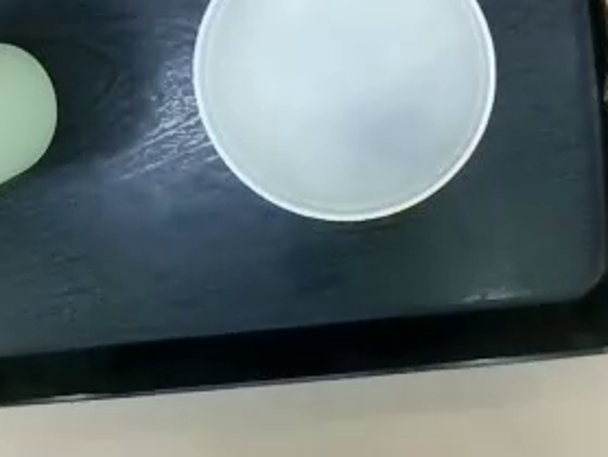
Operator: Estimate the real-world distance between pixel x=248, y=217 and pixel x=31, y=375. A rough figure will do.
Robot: ~14 centimetres
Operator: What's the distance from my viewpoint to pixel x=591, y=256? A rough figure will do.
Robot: ~36 centimetres
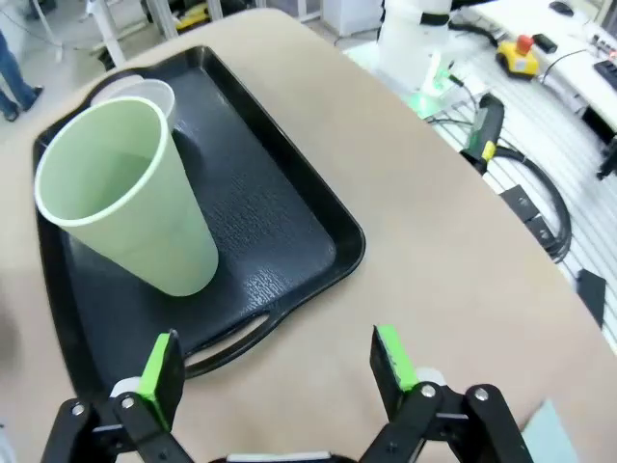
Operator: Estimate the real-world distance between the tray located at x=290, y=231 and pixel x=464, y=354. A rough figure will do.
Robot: ~19 centimetres
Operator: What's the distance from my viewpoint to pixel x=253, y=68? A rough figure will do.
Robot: ~44 centimetres
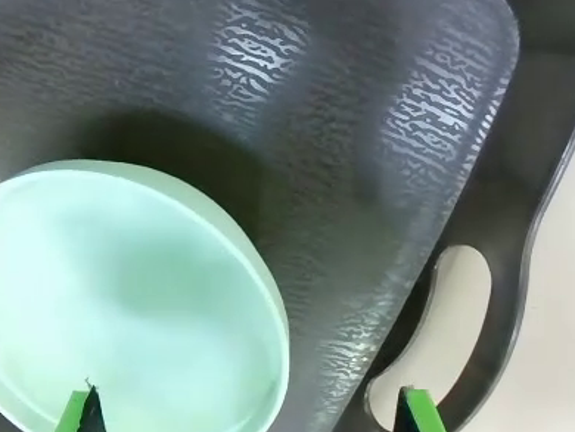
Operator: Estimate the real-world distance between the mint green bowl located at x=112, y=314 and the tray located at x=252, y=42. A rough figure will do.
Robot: ~10 centimetres
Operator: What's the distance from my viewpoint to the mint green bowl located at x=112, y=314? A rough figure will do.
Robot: ~17 centimetres
